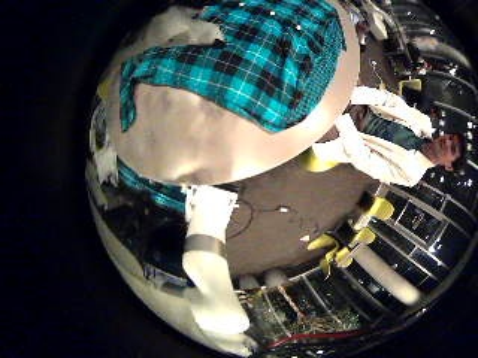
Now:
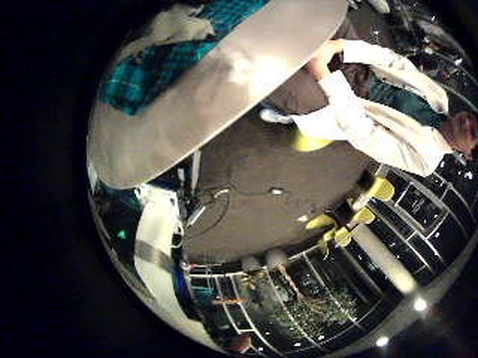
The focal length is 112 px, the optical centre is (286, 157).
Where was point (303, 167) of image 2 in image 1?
[309, 188]
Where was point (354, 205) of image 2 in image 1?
[355, 225]
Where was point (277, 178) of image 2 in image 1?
[285, 196]
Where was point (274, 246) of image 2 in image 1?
[273, 267]
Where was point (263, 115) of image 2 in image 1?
hidden
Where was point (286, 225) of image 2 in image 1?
[288, 244]
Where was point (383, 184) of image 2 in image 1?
[382, 203]
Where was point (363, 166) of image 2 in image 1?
[363, 188]
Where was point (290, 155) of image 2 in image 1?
[299, 176]
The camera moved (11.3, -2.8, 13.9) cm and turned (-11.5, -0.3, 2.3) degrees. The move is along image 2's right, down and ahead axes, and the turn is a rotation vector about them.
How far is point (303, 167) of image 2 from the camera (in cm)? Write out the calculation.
Match in image 1: (309, 188)
Lens distortion: small
Without the rotation = (309, 188) rotated by (11.5, 0.3, -2.3) degrees = (310, 164)
Parallax in x = 310 - 303 = 7 px, too small to triangulate
Depth by eye ≈ 131.6 cm
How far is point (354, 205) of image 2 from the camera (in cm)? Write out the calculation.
Match in image 1: (355, 225)
Lens distortion: too large to triangulate
Depth by eye ≈ 286.2 cm
